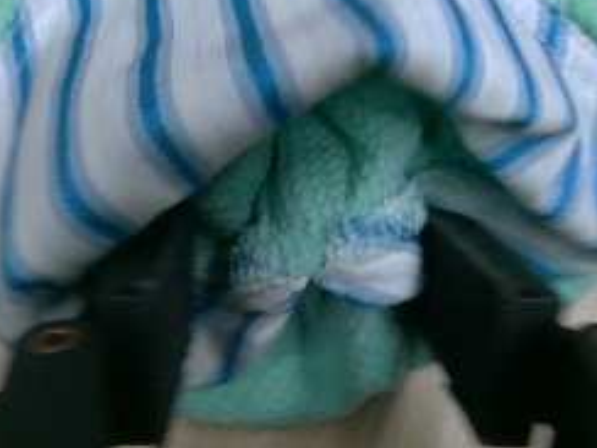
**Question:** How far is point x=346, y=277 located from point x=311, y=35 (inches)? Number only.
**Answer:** 1.5

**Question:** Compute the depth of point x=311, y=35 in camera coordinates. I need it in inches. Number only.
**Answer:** 2.5

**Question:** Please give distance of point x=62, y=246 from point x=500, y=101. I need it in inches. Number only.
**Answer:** 2.4

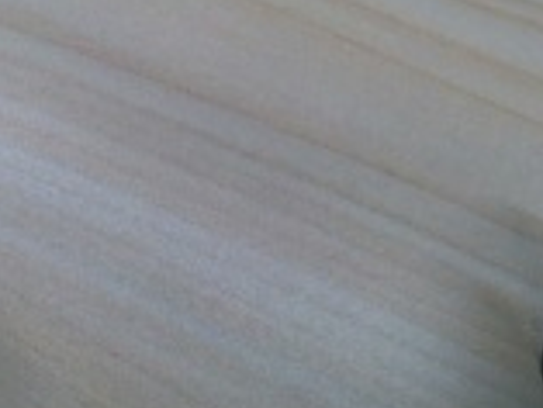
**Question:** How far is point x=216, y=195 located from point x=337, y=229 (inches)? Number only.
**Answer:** 0.7

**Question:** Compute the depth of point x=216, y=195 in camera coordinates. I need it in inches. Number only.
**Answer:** 4.3

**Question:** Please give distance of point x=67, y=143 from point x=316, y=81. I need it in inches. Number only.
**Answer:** 1.6

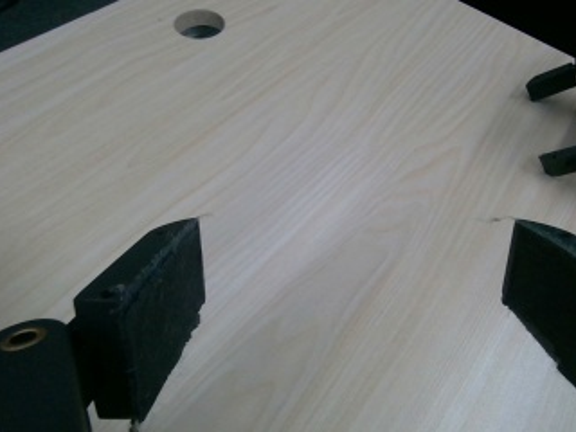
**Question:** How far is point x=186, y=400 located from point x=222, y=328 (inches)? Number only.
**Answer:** 1.7

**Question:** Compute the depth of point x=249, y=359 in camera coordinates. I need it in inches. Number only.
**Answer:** 9.2

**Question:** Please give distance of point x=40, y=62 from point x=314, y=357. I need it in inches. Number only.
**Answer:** 13.5

